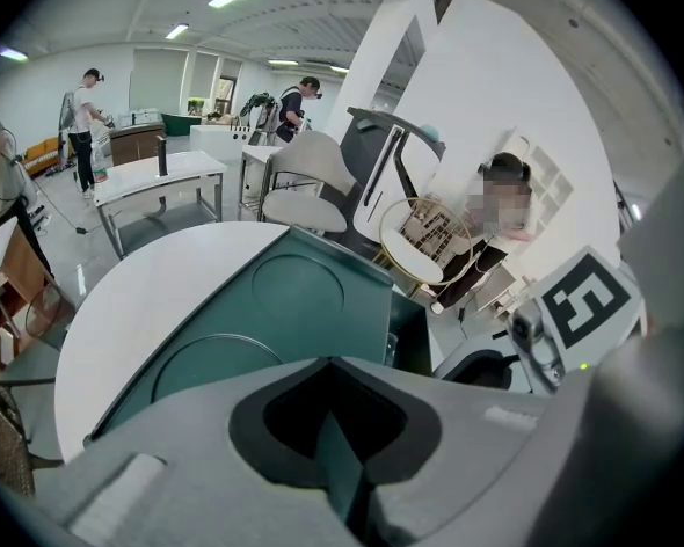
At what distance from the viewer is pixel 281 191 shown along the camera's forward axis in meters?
0.91

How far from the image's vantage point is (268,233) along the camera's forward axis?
0.30m

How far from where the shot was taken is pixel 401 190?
107.5 cm

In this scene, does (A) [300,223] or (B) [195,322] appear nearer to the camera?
(B) [195,322]

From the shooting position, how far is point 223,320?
0.10m

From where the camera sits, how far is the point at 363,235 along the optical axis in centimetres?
132.9

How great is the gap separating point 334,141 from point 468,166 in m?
1.87

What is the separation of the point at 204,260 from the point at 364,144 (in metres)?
1.20

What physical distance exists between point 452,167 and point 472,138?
453 mm

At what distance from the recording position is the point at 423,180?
1047 millimetres

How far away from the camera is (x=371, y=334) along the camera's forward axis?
15.2 cm

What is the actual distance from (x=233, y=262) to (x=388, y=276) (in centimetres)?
21.4

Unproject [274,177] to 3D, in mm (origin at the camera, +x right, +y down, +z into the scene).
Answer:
(-501, -722, 1158)

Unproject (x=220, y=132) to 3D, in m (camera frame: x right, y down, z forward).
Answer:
(-2.118, -2.534, 2.183)

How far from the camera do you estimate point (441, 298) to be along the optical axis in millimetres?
1597

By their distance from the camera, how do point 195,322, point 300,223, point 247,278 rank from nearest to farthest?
point 195,322
point 247,278
point 300,223

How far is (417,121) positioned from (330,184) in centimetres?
188.3

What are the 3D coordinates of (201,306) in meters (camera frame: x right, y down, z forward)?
(-0.099, 0.024, 0.101)

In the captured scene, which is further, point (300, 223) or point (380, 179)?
point (380, 179)

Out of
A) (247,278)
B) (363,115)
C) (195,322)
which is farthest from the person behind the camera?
(363,115)

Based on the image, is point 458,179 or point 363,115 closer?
point 363,115

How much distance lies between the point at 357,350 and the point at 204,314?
119mm

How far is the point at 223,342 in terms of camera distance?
0.10m
